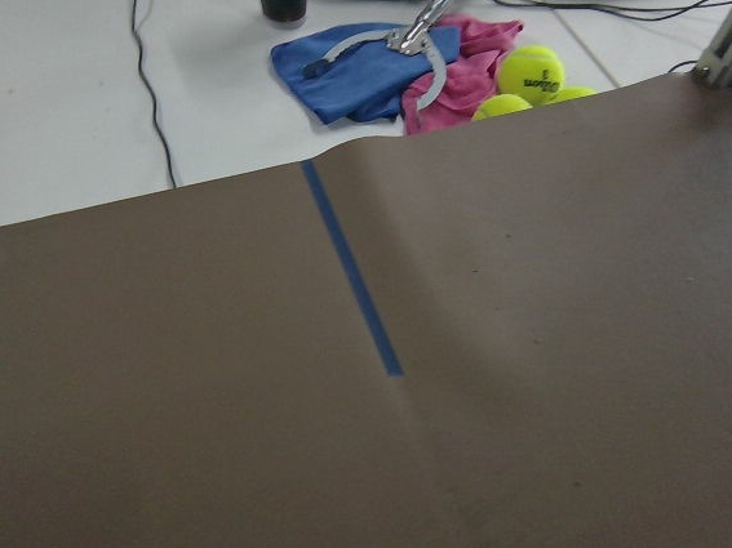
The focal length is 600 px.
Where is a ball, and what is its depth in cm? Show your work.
Position in the image: (532, 72)
Edges: (503, 61), (562, 85)
Apparent size = sqrt((562 - 503)^2 + (85 - 61)^2) = 64 px
Actual size ≈ 6.4 cm
Depth = focal length * actual size / apparent size = 600 * 6.4 / 64 = 60.0 cm
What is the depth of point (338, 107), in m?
0.645
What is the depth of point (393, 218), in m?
0.452
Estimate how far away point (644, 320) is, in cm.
41.3
